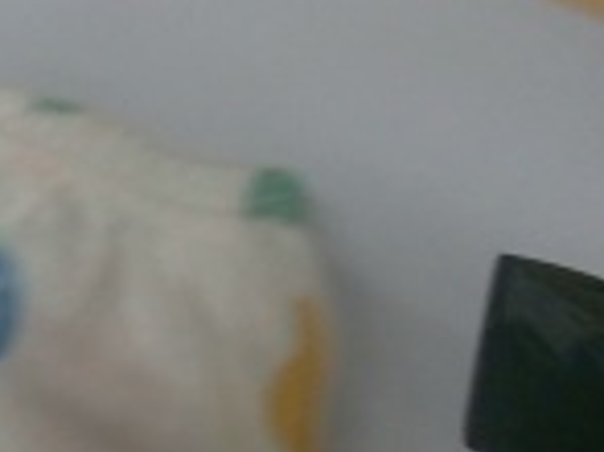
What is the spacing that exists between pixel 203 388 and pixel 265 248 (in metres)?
0.032

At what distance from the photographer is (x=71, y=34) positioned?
20.3cm

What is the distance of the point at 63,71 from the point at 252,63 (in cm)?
4.2

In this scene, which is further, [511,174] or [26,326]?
[511,174]

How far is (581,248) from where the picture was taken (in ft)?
0.632

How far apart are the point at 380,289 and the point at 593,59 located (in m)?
0.077

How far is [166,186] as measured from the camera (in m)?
0.186

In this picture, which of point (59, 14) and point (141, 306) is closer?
point (141, 306)

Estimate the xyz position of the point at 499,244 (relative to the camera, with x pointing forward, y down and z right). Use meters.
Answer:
(0.190, 0.004, 0.037)

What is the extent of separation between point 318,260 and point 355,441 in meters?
0.037

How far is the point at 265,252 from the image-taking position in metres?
0.182

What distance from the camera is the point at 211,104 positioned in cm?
19.8

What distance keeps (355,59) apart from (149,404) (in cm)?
9.3

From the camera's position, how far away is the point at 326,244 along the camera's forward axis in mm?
185

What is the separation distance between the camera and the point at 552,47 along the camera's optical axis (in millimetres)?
218

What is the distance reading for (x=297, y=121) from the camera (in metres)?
0.199

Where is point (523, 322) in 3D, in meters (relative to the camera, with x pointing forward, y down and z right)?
(0.092, 0.009, 0.020)

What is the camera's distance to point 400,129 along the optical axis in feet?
0.661

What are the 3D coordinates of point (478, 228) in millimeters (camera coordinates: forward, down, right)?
(191, 1, 33)

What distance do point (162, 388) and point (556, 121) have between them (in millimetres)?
103

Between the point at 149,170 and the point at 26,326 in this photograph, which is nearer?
the point at 26,326
